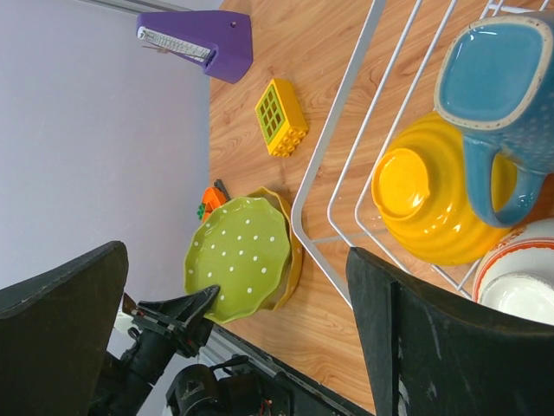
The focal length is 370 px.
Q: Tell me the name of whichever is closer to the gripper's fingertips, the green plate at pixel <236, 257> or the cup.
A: cup
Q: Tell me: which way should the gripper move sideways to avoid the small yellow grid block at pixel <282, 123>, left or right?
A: left
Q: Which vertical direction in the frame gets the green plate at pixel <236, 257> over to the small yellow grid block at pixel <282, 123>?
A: up
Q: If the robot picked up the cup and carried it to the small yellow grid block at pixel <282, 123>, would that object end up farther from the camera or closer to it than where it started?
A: farther
